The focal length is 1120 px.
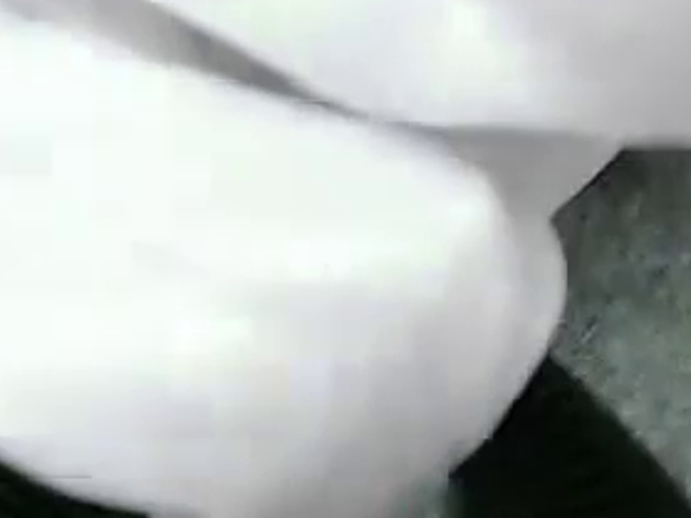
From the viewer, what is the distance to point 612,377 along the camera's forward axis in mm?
207

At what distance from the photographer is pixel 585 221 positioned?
19.5cm

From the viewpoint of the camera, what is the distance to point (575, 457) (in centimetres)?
10.6

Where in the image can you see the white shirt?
(243, 313)

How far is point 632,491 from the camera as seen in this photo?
0.102 metres

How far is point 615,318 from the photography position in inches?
7.99
